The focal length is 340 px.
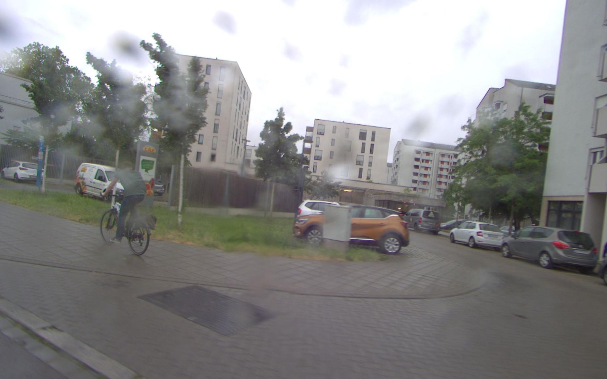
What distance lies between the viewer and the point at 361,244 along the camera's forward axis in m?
11.7

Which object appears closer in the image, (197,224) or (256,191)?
(197,224)

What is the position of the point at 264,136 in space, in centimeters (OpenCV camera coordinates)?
(-214, -278, 1896)

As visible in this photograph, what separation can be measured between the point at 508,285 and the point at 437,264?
248 cm

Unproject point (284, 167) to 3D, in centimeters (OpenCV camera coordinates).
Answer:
(-108, -120, 1971)

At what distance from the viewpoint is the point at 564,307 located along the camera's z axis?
6441 millimetres

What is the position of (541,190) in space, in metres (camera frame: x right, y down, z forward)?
(15.47, 0.08, 22.11)

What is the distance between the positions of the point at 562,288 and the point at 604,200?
11267 mm

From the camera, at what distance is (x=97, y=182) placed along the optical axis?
57.7 ft

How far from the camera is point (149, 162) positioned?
17.0 m

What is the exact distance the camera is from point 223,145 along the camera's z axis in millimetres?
58313

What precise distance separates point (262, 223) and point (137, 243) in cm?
1142

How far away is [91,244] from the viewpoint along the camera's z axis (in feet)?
23.4

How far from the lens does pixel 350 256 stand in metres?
8.80

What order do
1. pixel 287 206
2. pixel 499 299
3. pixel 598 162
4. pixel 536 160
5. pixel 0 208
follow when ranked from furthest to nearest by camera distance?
1. pixel 287 206
2. pixel 536 160
3. pixel 598 162
4. pixel 0 208
5. pixel 499 299

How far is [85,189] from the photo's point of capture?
18.3m

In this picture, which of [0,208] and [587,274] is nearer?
[0,208]

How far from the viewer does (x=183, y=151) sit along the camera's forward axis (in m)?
10.3

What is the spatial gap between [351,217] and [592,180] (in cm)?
1405

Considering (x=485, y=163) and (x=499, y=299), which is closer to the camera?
(x=499, y=299)

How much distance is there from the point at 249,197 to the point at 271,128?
252 inches

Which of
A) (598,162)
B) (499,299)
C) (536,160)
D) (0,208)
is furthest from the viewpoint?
(536,160)

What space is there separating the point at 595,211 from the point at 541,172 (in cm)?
1014
